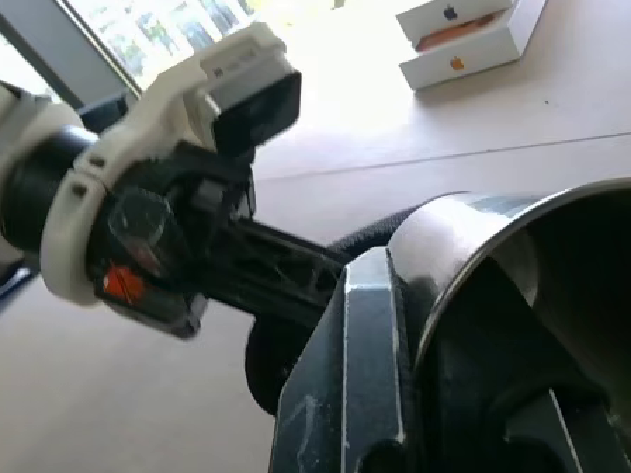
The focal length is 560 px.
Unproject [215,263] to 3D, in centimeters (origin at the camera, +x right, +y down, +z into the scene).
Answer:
(-2.8, 0.8, 16.3)

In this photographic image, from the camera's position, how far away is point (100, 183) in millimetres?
163

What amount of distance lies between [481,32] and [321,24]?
0.406 metres

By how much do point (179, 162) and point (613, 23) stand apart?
1.012 ft

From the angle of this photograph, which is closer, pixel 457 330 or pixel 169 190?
pixel 457 330

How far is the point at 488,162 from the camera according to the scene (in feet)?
0.998

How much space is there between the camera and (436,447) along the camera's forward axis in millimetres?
62

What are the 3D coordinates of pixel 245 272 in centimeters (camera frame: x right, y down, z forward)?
(-2.0, 1.0, 16.3)

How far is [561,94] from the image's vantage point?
1.018 ft

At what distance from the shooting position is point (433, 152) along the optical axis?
34.9cm

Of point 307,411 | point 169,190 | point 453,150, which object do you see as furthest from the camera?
point 453,150

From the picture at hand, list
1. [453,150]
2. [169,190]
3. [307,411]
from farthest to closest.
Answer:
[453,150]
[169,190]
[307,411]

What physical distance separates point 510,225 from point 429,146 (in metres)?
0.302

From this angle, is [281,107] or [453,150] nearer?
[281,107]

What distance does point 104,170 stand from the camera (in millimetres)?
163

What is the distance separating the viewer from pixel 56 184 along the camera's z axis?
0.181m

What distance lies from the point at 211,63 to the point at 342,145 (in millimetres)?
270

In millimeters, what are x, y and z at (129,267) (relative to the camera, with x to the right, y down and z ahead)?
(-53, 9, 164)

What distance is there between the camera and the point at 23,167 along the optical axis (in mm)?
185

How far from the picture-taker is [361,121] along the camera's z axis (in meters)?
0.449

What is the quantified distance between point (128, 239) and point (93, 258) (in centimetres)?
1.8

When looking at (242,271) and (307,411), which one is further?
(242,271)

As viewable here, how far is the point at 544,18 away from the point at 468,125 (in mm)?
125
